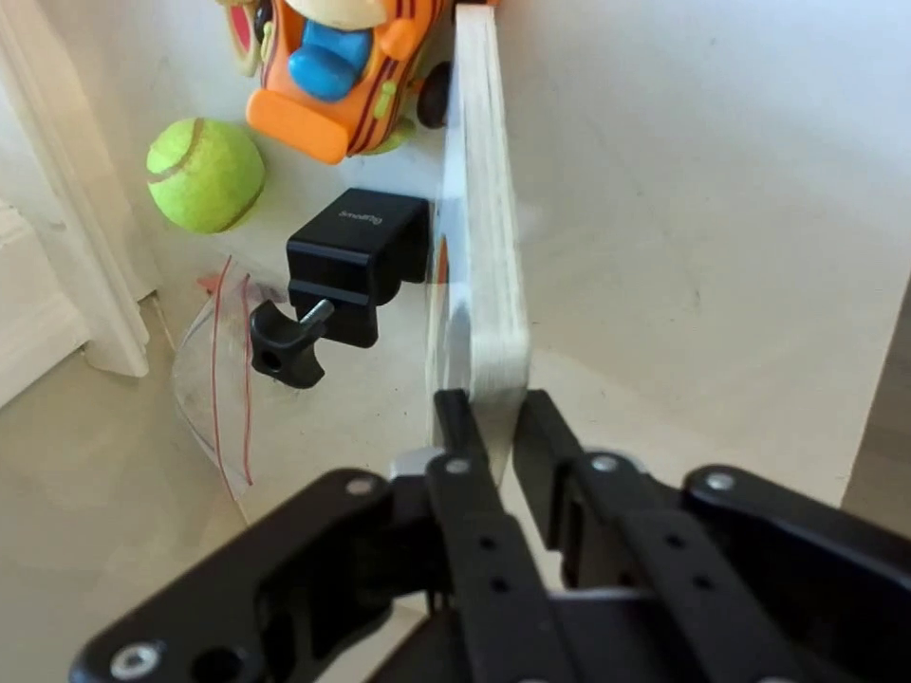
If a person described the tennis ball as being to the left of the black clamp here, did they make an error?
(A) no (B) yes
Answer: A
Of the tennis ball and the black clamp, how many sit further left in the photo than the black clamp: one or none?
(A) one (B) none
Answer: A
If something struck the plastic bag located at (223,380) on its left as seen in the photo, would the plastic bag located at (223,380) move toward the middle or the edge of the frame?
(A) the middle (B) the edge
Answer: A
